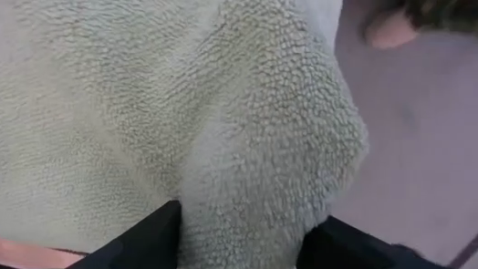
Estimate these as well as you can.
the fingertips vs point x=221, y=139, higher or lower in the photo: lower
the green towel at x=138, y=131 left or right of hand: left
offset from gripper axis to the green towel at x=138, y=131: left 3.5 cm, up 2.9 cm
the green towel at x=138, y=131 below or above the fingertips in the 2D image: above
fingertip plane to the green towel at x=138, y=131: 1.0 cm
